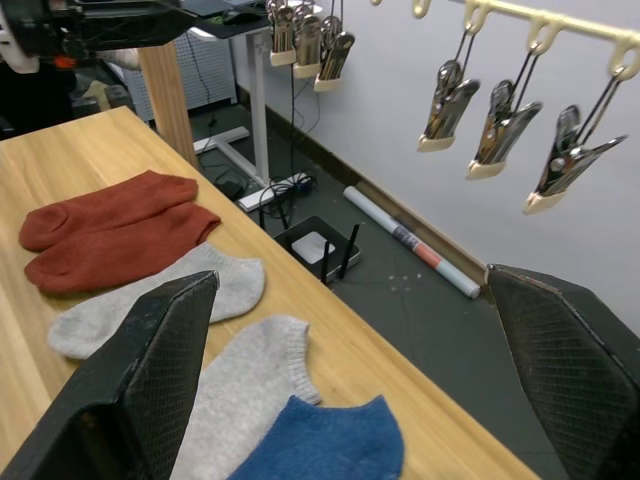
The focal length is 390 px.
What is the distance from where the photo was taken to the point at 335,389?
1.016 ft

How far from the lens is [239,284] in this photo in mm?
384

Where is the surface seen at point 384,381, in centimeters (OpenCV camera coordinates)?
(5.2, 11.6, 31.4)

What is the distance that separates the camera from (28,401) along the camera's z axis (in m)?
0.30

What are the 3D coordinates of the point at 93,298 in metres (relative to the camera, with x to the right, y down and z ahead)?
(-0.211, 0.057, 0.361)

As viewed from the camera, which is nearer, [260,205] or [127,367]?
[127,367]

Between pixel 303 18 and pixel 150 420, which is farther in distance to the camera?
pixel 303 18

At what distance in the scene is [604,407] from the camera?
6.3 centimetres

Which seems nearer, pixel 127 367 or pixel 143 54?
pixel 127 367

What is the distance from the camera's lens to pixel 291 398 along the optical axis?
0.984 feet

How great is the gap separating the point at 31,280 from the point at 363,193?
1.23 m

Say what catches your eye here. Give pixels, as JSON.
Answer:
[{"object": "small box", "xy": [318, 249]}]

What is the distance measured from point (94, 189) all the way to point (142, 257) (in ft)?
0.51

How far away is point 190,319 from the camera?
86 mm

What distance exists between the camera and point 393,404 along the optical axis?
29.8cm

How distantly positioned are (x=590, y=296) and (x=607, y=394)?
2.0 centimetres

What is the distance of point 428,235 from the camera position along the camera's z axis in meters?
1.31

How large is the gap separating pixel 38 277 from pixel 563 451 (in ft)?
1.46
